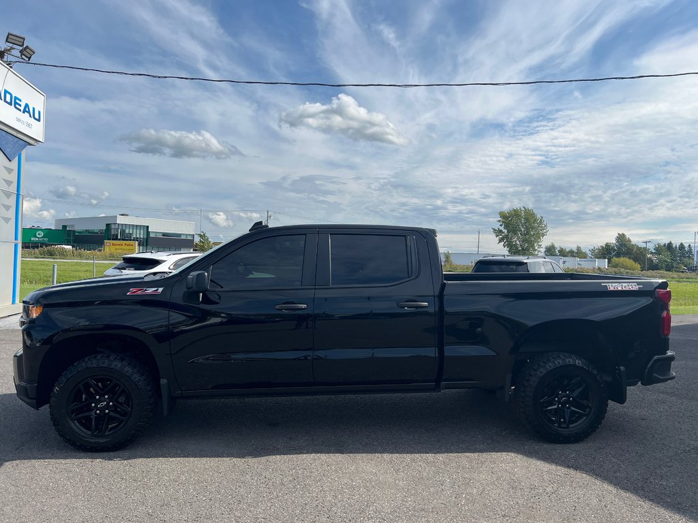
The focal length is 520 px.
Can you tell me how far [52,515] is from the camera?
10.5ft

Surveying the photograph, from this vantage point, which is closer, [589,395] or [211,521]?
[211,521]

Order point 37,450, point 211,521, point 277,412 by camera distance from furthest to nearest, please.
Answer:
1. point 277,412
2. point 37,450
3. point 211,521

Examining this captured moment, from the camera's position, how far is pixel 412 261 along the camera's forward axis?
4699mm

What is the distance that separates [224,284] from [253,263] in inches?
12.0

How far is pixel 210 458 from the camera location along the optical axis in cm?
414

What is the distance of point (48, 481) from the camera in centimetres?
370

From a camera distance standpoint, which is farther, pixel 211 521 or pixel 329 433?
pixel 329 433

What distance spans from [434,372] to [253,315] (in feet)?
5.44

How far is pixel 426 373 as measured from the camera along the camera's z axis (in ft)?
15.0

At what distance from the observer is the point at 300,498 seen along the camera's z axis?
3.46 metres

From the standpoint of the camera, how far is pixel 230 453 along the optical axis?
4258 millimetres

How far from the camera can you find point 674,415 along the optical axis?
539 cm

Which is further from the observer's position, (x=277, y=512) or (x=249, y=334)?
(x=249, y=334)

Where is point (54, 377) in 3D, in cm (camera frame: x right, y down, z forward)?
(-255, 101, 448)

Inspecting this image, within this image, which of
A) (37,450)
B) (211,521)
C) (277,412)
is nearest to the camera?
(211,521)

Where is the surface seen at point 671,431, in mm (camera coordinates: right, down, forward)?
(3046, 1605, 4879)

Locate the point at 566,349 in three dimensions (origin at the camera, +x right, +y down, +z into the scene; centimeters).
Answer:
(202, 82, 482)

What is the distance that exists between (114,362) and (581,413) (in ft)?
13.3

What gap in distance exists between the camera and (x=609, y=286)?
4699 mm

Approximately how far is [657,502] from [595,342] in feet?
5.30

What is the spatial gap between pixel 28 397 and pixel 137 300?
3.97 feet

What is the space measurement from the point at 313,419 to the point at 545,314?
244 cm
